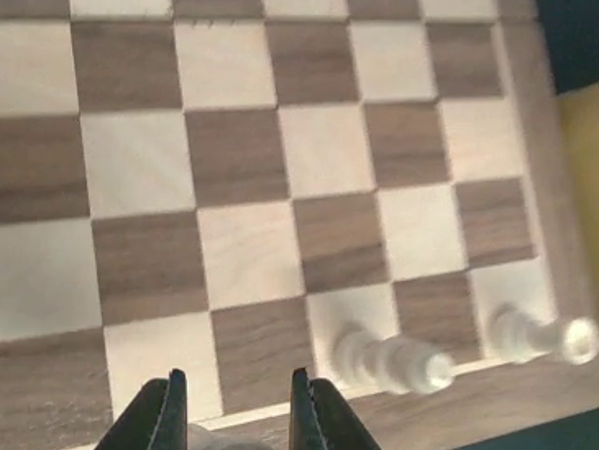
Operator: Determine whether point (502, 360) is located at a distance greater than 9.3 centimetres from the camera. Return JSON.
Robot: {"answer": true}
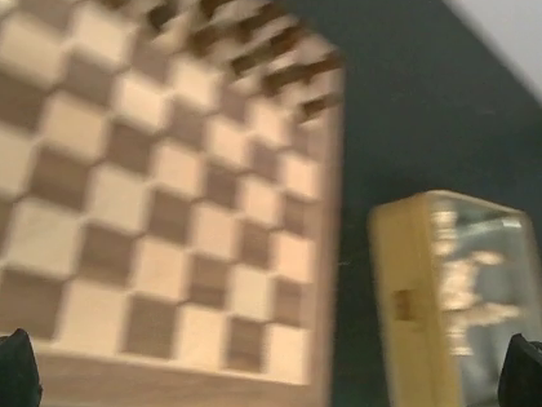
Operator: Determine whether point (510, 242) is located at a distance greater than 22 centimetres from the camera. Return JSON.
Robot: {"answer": true}
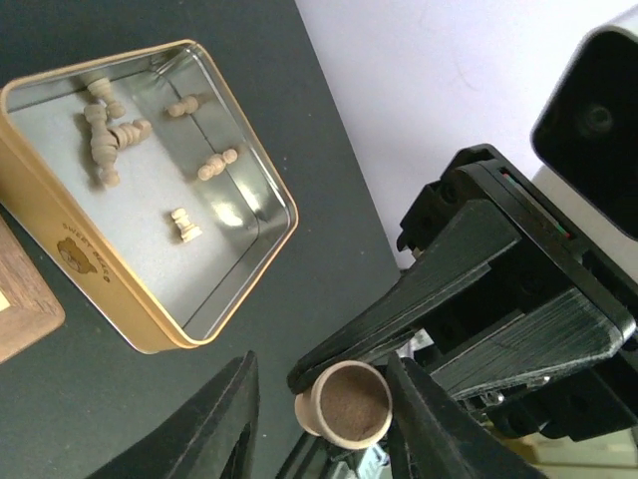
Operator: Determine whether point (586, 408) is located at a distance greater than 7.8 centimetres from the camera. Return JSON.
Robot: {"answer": true}
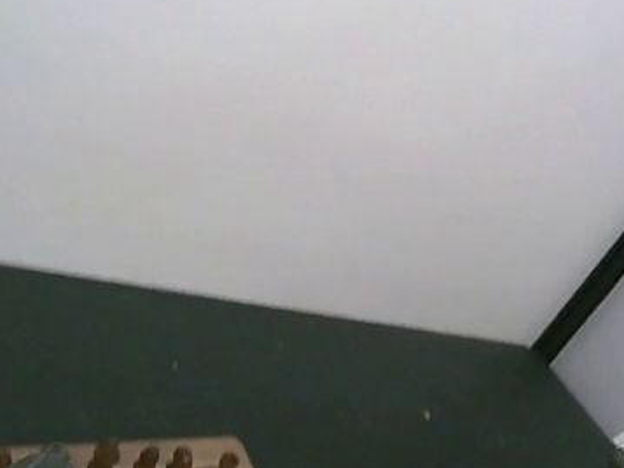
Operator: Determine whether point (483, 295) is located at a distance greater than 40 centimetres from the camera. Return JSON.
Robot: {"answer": true}
